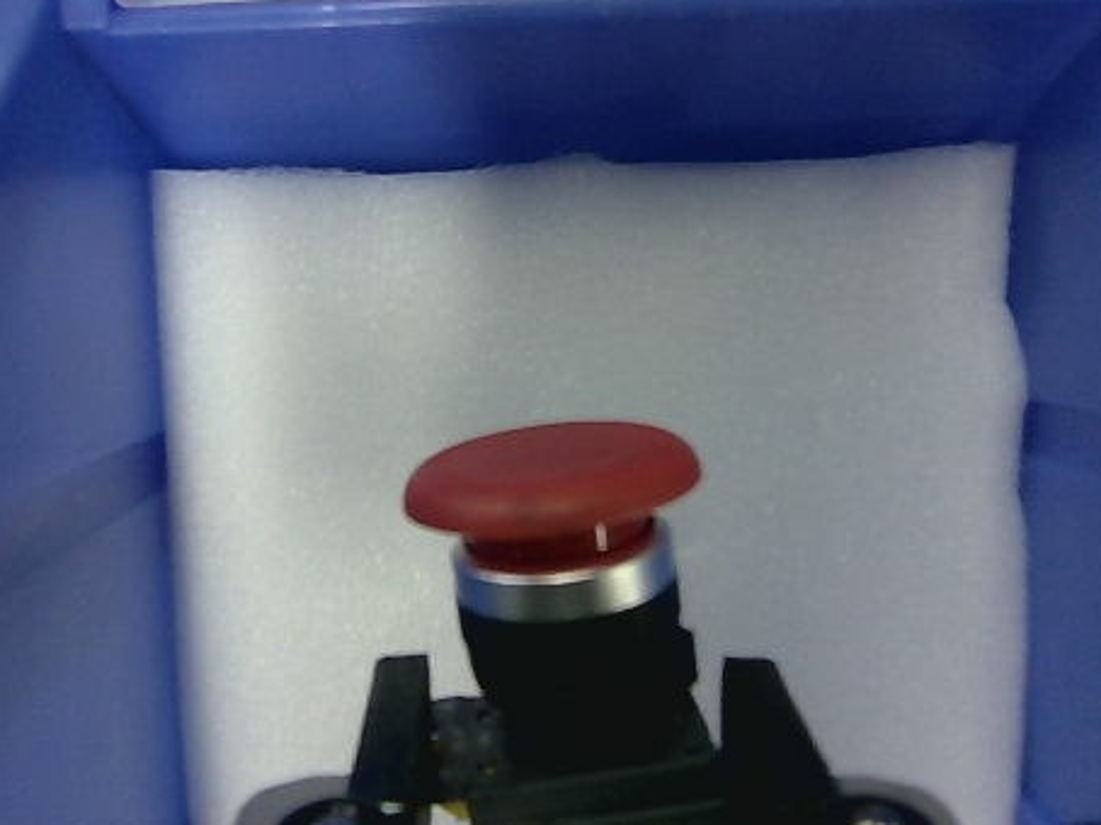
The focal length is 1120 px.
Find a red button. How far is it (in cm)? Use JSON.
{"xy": [563, 493], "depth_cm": 14.3}
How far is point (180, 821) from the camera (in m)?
0.225
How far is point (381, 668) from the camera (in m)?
0.147
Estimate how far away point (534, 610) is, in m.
0.141
